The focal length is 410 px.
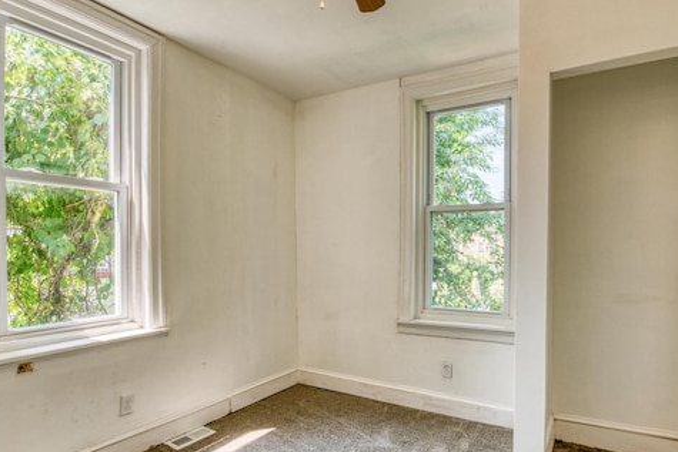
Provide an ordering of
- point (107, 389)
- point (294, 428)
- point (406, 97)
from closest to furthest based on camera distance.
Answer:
point (107, 389) < point (294, 428) < point (406, 97)

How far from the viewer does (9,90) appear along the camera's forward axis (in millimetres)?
2068

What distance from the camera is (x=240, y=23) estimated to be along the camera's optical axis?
8.09ft

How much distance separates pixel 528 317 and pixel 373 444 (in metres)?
1.22

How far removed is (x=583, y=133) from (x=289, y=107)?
228 cm

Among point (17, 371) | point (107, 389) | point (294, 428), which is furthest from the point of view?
point (294, 428)

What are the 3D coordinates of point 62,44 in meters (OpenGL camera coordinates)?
(-1.47, 0.95, -2.31)

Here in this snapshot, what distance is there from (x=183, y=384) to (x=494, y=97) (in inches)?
112

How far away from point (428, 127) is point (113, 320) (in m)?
2.54

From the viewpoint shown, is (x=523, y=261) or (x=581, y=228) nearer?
(x=523, y=261)

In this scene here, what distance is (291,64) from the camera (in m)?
3.01

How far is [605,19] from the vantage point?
191 cm

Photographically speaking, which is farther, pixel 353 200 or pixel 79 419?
pixel 353 200

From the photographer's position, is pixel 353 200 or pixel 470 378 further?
pixel 353 200

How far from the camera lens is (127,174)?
2507 millimetres

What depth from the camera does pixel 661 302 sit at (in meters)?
2.20

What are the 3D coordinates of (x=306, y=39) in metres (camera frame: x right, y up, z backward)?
(-0.20, 1.14, -2.63)

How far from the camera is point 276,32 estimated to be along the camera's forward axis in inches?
101

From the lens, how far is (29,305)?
6.81 feet

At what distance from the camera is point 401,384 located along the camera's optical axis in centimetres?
305

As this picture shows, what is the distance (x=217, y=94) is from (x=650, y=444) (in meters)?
3.45

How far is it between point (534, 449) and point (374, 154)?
2.26 meters

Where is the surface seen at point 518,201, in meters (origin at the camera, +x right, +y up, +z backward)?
(0.89, 0.12, -2.02)
